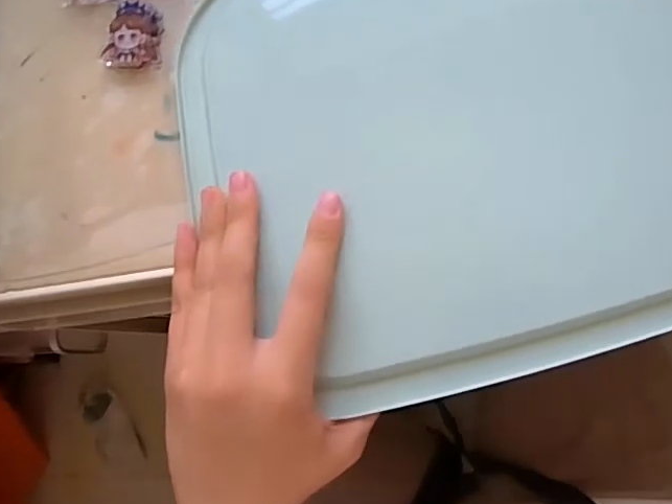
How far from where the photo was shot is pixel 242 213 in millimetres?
291

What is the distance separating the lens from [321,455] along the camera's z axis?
11.01 inches

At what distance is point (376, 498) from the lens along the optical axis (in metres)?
0.48

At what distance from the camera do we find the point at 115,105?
0.34m

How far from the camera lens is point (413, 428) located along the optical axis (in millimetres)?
547

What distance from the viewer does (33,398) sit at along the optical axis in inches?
43.77
